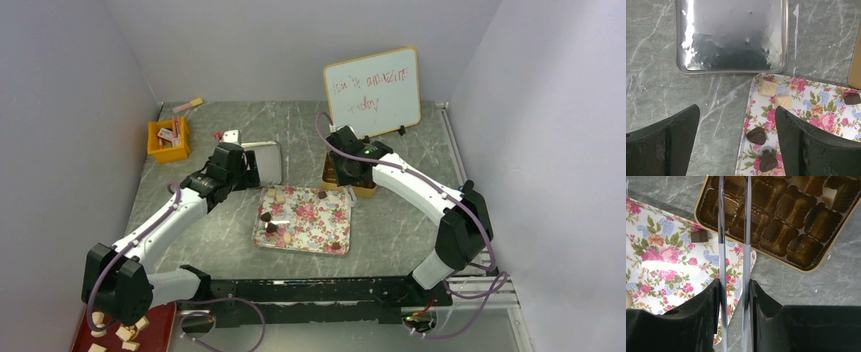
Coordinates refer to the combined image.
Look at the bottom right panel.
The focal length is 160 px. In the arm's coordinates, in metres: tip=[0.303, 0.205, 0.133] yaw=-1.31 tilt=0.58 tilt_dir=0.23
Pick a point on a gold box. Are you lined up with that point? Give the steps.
Gold box: at (800, 247)
Where the gripper would land: (738, 253)
Error right in the image ≈ 0.102 m
Error up in the image ≈ 0.010 m
Image right, in the arm's axes = (cos(yaw), sin(yaw)) = (cos(-1.31), sin(-1.31)) = (0.258, -0.966)
Image up, in the arm's axes = (-sin(yaw), cos(yaw)) = (0.966, 0.258)
Move = error right × image right + error up × image up = 0.102 × (0.258, -0.966) + 0.010 × (0.966, 0.258) = (0.036, -0.096) m
New position = tip + move = (0.303, 0.205) + (0.036, -0.096) = (0.339, 0.109) m
Distance to move = √(0.036² + (-0.096)²) = 0.103 m
Lined up (within 0.02 m)? 0.103 ≥ 0.02, so no
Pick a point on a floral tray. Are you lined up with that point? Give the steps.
Floral tray: at (657, 264)
Where the gripper would land: (738, 253)
Error right in the image ≈ -0.133 m
Error up in the image ≈ -0.015 m
Image right, in the arm's axes = (cos(yaw), sin(yaw)) = (cos(-1.31), sin(-1.31)) = (0.258, -0.966)
Image up, in the arm's axes = (-sin(yaw), cos(yaw)) = (0.966, 0.258)
Move = error right × image right + error up × image up = -0.133 × (0.258, -0.966) + (-0.015) × (0.966, 0.258) = (-0.049, 0.125) m
New position = tip + move = (0.303, 0.205) + (-0.049, 0.125) = (0.254, 0.330) m
Distance to move = √((-0.049)² + 0.125²) = 0.134 m
Lined up (within 0.02 m)? 0.134 ≥ 0.02, so no
